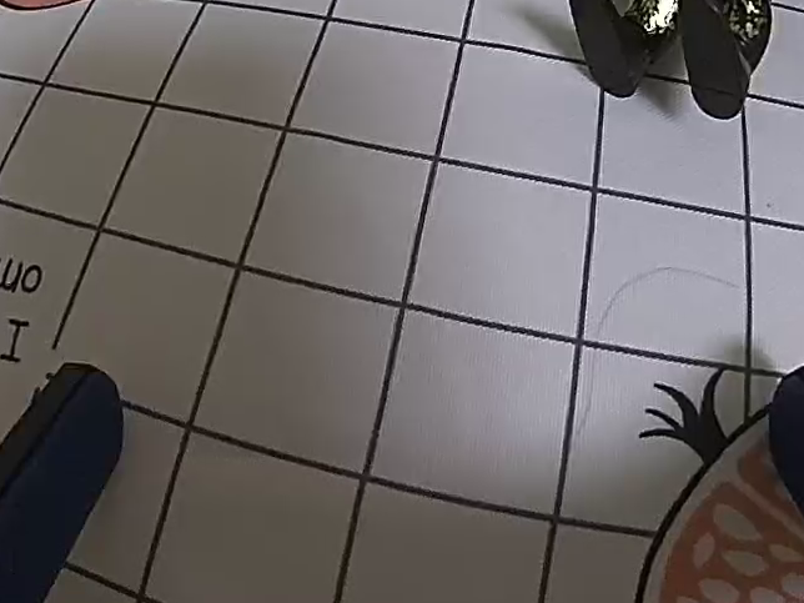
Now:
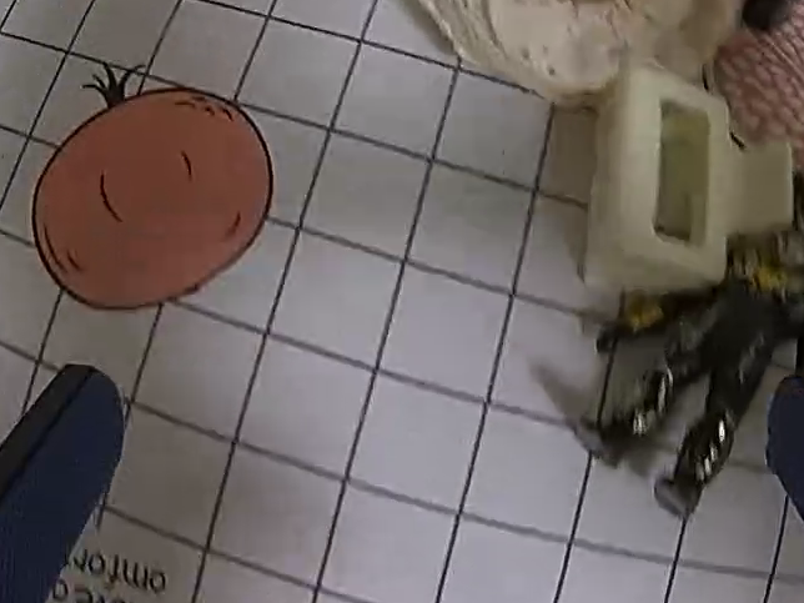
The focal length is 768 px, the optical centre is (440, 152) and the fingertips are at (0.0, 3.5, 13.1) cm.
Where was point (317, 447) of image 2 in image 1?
[255, 95]
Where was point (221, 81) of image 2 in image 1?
out of view
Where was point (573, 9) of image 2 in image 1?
out of view
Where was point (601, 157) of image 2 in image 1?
out of view
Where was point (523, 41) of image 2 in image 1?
out of view
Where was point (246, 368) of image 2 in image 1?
[179, 32]
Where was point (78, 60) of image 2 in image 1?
out of view
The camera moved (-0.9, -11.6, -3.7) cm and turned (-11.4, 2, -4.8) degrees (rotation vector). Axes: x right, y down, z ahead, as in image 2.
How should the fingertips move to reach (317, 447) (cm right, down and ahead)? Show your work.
Same point in image 1: (255, 95)
Lens distortion: large, but it has little effect on this depth
Corrected for the turn = (255, 95) rotated by (11.4, -2, 4.8) degrees = (231, -82)
Disparity in y = -82 − 447 = -529 px
Pixels from centre = -82 − 152 = -234 px
Depth = (focal length × move down − pixels from centre × move ahead) / disparity = (768 × (-11.6) − (-234) × (-3.7)) / (-529) = (-8908.8 − 865.8) / (-529) = -9774.6 / (-529) = 18.5 cm
Right of the camera ≈ -3.1 cm
Down from the camera ≈ 7.6 cm
From the fingertips = (right, down, depth) − fingertips = (-3.1, 7.6, 18.5) − (0.0, 3.5, 13.1) = (-3.1, 4.1, 5.4) cm
Between the fingers? no
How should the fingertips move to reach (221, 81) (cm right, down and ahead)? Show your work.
Same point in image 1: out of view, so can't triangulate
Estimated depth ≈ 21.4 cm
Right of the camera ≈ -6.3 cm
Down from the camera ≈ -2.0 cm
From the fingertips = (right, down, depth) − fingertips = (-6.3, -2.0, 21.4) − (0.0, 3.5, 13.1) = (-6.3, -5.5, 8.3) cm
Between the fingers? no
